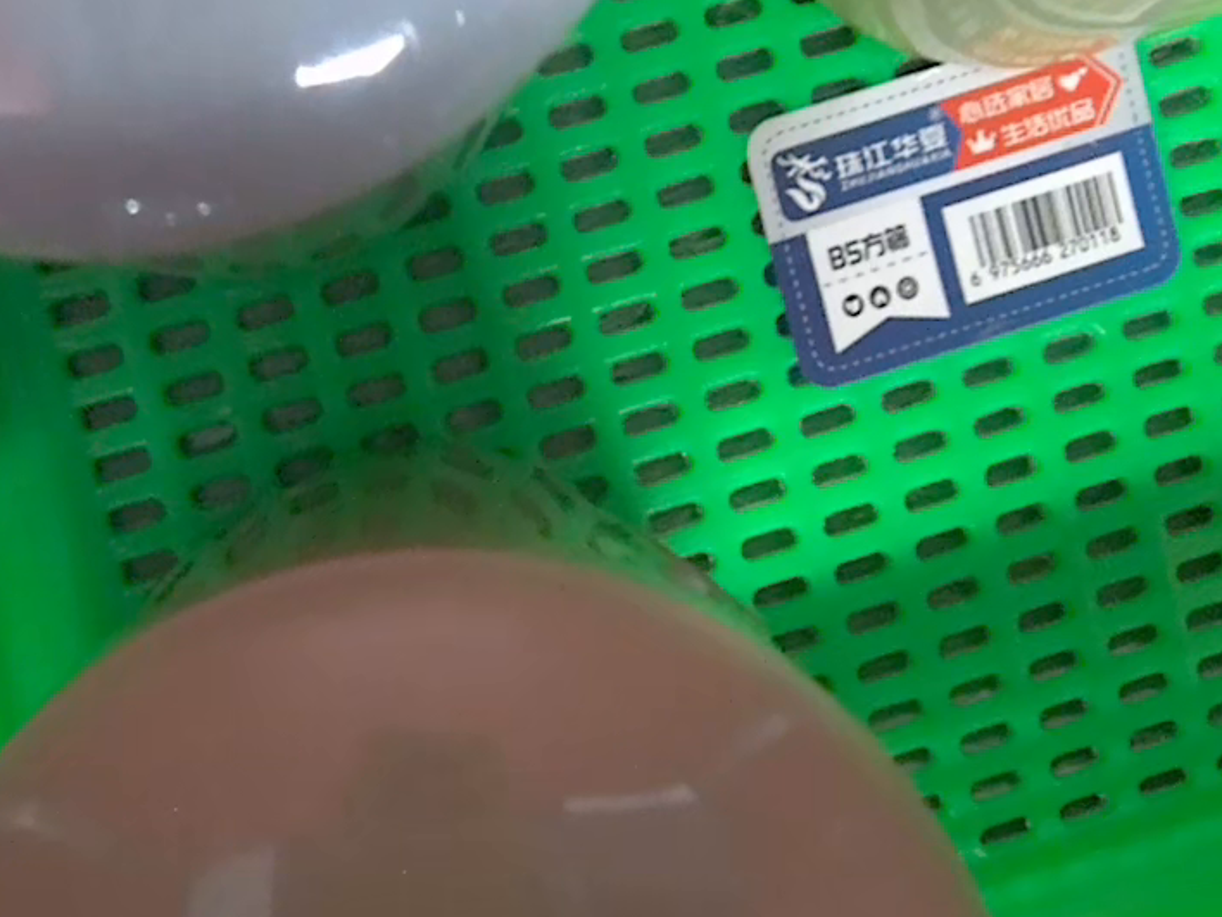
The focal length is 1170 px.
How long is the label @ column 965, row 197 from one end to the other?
It comes to about 0.054 m.

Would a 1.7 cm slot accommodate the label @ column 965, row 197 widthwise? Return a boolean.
false

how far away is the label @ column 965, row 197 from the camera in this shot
Maybe 0.158 m.

